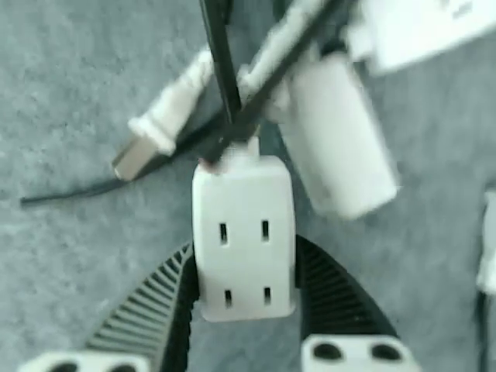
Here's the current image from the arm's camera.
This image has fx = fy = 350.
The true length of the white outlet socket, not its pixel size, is 5.2 cm.
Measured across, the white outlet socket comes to 3.0 cm.
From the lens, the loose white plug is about 10.3 cm away.
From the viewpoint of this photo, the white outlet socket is 10.1 cm away.
